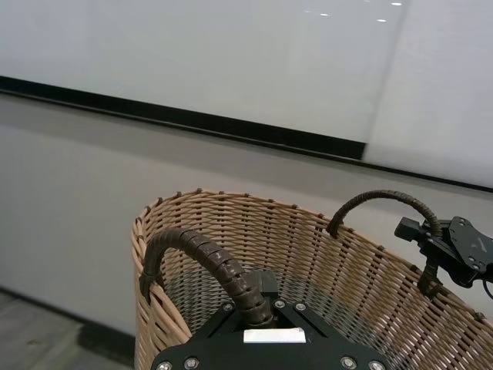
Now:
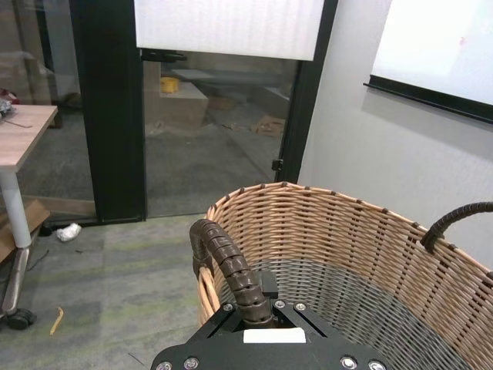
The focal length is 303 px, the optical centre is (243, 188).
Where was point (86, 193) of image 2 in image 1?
out of view
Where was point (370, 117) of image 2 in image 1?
hidden
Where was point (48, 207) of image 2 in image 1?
out of view
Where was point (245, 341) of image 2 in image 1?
on the gripper
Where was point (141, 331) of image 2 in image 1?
out of view
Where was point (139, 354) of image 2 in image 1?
out of view
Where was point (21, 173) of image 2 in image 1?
out of view
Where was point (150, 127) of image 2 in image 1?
hidden
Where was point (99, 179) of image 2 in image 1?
out of view
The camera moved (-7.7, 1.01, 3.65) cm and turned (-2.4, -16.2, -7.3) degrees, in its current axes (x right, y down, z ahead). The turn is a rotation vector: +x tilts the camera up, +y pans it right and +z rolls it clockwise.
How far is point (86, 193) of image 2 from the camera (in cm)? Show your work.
In image 1: out of view, so can't triangulate
Depth by eye ≈ 174.5 cm
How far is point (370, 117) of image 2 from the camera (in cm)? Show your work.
In image 1: hidden, so can't triangulate
Depth by eye ≈ 150.4 cm
